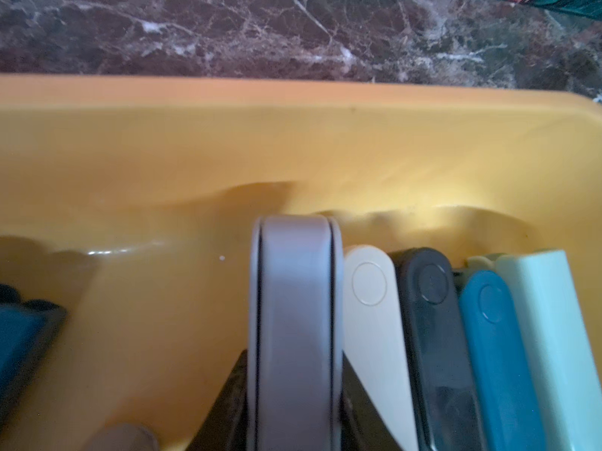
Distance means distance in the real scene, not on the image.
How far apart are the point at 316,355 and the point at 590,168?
0.492ft

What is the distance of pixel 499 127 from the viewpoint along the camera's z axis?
9.6 centimetres

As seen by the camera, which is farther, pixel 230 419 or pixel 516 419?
pixel 516 419

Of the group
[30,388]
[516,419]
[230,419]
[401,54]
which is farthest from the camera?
[401,54]

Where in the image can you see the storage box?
(171, 156)

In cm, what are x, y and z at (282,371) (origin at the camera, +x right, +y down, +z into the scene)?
(-0.5, 3.7, 6.9)

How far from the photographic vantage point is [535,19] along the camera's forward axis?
0.248m

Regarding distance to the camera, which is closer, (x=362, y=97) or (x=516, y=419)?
(x=362, y=97)

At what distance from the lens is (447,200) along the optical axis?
0.150 m

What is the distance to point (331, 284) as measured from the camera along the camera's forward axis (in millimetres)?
74

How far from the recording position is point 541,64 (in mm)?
235

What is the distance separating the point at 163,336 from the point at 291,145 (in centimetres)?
9.0

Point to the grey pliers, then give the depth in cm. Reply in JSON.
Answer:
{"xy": [295, 312], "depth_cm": 7.0}

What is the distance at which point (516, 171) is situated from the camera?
130 mm

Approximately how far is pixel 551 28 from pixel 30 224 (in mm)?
417

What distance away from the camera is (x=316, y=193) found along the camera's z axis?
10.9cm

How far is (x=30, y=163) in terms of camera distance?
5.8 cm

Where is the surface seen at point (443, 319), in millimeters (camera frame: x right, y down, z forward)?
(61, 38, 113)

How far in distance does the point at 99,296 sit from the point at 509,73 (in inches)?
12.55
